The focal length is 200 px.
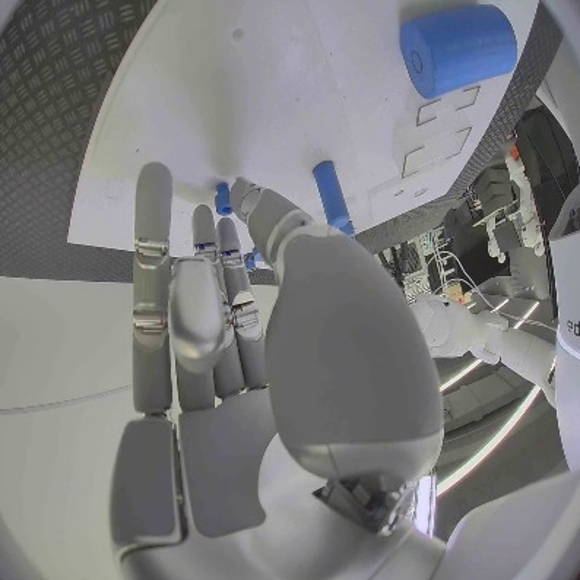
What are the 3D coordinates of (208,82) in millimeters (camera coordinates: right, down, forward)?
(-34, -69, 60)

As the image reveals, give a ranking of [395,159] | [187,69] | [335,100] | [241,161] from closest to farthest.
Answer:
1. [187,69]
2. [335,100]
3. [241,161]
4. [395,159]

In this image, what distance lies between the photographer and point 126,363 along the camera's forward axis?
0.746 m

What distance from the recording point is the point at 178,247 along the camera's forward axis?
0.203 meters

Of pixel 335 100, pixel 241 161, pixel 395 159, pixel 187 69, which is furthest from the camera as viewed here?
pixel 395 159

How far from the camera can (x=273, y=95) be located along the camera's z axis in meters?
0.077

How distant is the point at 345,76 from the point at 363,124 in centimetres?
4.2

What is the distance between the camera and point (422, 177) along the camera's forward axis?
19.5 centimetres

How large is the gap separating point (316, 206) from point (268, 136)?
10.7cm

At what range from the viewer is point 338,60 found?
0.068 m

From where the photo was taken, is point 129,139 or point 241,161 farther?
point 241,161

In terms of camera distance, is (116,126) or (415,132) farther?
(415,132)

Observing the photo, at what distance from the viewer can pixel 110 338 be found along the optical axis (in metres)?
0.726

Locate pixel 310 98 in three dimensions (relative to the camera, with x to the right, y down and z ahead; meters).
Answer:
(0.012, -0.079, 0.083)

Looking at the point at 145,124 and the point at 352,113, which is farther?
the point at 352,113

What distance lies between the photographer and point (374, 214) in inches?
11.20

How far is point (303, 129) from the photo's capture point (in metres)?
0.102

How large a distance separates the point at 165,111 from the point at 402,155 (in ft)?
0.552

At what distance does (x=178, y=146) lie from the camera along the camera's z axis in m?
0.083

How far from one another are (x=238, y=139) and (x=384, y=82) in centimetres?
9.0

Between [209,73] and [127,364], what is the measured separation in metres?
1.088

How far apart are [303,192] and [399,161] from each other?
0.091 meters

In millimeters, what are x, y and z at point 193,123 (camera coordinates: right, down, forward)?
(-47, -64, 75)
